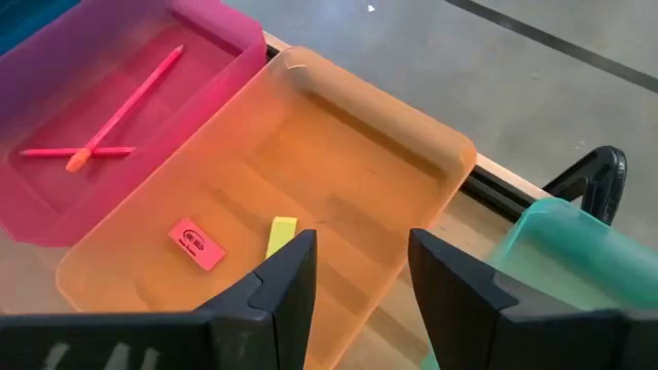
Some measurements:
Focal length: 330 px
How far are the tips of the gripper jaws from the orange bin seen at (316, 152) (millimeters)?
Approximately 220 millimeters

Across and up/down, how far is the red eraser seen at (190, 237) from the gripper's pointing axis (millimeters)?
Left by 136 millimeters, then down by 86 millimeters

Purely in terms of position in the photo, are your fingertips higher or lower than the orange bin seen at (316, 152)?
Lower

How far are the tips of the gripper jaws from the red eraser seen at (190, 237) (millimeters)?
Approximately 223 millimeters

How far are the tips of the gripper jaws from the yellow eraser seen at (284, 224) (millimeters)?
Approximately 186 millimeters

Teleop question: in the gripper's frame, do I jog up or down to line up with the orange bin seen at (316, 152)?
Down

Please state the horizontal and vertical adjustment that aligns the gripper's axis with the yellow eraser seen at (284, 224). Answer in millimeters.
Left by 55 millimeters, then down by 76 millimeters

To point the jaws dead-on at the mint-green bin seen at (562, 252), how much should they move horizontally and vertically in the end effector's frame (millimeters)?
Right by 169 millimeters, then down by 85 millimeters

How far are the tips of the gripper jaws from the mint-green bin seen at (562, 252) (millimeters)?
Approximately 230 millimeters

